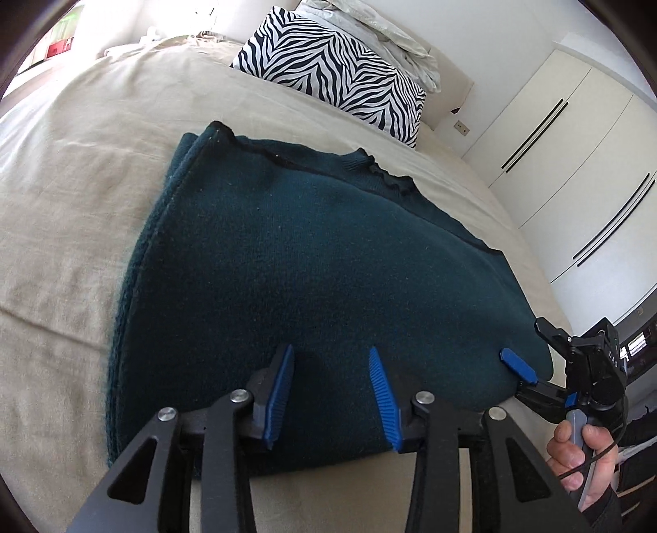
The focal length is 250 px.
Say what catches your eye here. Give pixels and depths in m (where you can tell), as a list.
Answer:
- beige bedspread (69,172)
- crumpled white duvet (386,29)
- dark teal knit sweater (320,262): 0.167 m
- zebra-print pillow (340,69): 0.546 m

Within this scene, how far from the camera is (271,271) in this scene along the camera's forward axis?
0.144 metres

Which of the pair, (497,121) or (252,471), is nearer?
(252,471)

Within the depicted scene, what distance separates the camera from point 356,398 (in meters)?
0.127

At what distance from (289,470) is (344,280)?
12.0cm

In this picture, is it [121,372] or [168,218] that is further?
[168,218]

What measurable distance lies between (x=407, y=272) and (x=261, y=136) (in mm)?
227

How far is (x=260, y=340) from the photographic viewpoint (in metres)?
0.120

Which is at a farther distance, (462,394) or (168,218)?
(462,394)

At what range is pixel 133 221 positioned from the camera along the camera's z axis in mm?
122

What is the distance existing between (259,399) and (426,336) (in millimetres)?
143

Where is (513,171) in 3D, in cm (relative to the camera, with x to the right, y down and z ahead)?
(164.3, -99.1, 163.5)

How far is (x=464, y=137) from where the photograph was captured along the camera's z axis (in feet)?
6.452

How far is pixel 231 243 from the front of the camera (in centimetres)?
14.2

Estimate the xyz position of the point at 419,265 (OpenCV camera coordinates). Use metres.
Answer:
(0.082, -0.016, 0.217)

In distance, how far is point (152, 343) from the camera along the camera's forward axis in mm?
89

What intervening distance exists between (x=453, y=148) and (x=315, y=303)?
2.714 metres

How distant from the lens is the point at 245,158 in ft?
0.650
